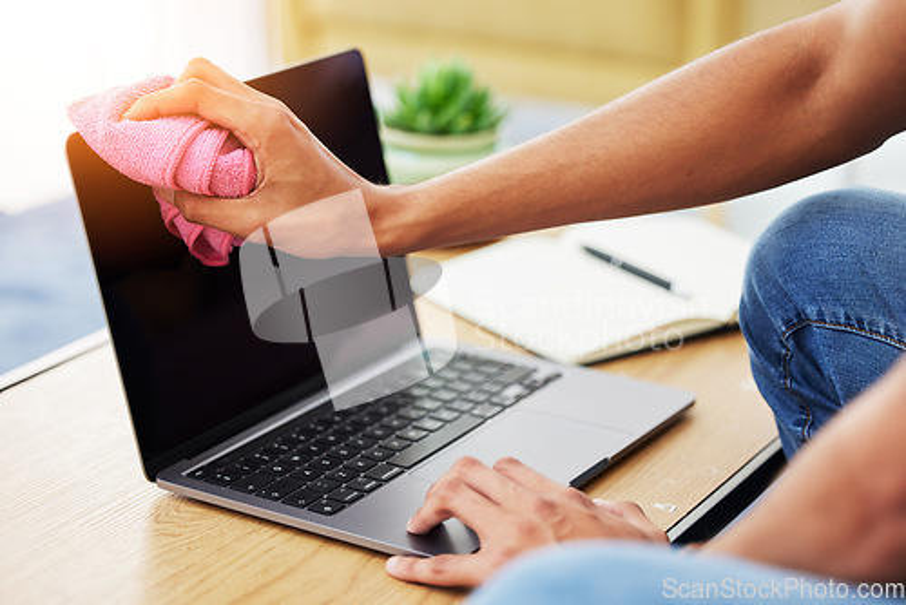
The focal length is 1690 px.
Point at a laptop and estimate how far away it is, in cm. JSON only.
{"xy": [279, 388], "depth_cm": 102.5}
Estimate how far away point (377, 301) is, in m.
1.063
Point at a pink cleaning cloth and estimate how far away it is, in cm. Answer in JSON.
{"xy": [169, 158], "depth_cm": 88.8}
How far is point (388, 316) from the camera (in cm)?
108.1
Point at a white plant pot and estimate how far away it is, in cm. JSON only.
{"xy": [432, 153], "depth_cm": 135.7}
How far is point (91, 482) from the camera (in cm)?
96.8
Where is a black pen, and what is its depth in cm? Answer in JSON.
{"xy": [638, 272], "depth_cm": 122.2}
